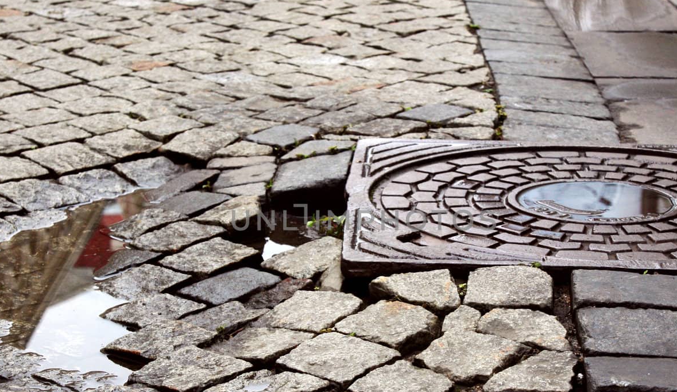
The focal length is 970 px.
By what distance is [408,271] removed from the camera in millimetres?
3237

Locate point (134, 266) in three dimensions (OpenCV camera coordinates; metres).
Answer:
(-0.75, 0.26, 3.56)

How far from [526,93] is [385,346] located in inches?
113

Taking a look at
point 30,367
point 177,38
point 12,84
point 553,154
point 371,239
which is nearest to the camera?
point 30,367

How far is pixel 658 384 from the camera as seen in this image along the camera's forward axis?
249 centimetres

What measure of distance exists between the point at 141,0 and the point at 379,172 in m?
4.47

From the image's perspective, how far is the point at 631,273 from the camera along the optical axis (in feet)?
10.1

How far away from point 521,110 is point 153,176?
1.94 m

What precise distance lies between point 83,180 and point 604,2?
4839mm

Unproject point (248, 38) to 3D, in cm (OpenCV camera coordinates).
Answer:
(-62, -109, 673)

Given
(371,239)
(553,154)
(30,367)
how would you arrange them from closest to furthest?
(30,367) → (371,239) → (553,154)

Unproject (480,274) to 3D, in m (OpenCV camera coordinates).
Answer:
(0.47, 0.26, 3.17)

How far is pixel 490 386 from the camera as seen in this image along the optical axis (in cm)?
257

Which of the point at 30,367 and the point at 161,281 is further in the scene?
the point at 161,281

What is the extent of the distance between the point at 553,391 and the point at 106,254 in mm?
1889

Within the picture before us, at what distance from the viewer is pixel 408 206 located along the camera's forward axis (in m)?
3.70

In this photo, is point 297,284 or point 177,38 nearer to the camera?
point 297,284

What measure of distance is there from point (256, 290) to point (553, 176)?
1.37 m

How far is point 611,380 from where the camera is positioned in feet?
8.24

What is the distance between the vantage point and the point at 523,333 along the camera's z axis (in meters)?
2.83

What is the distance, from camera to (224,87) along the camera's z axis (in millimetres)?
5634

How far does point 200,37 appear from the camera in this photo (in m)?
6.77
